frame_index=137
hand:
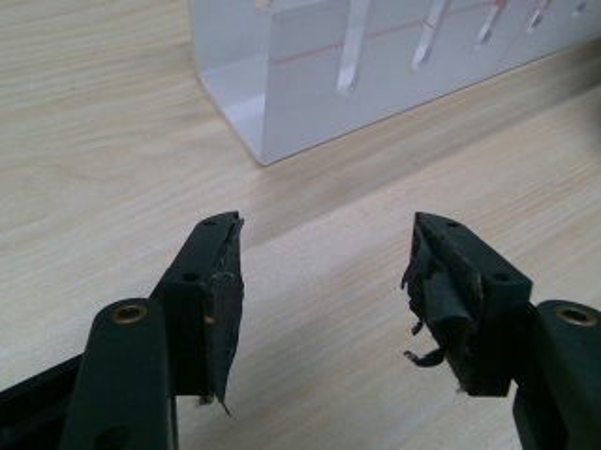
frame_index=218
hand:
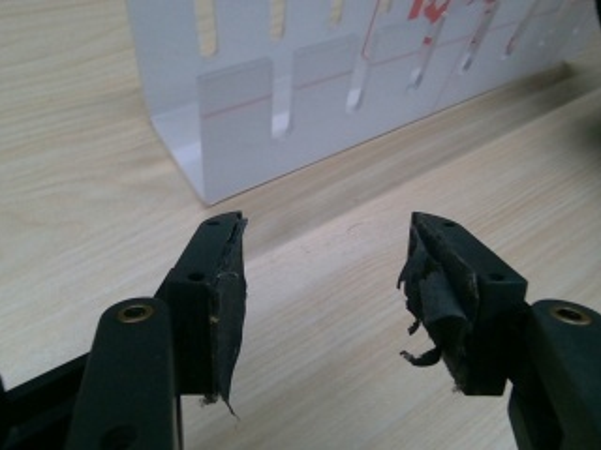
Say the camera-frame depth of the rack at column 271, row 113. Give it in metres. Around 0.156 m.
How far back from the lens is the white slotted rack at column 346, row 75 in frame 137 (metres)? It's 0.161 m away.
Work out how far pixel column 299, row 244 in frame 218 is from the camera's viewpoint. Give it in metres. 0.178 m, roughly.
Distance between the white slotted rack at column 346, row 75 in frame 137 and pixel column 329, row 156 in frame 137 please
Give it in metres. That's roughly 0.036 m.
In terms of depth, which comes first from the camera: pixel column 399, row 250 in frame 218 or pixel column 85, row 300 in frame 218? Pixel column 85, row 300 in frame 218 is the nearer one.
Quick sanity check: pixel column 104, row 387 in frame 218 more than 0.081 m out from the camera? No.
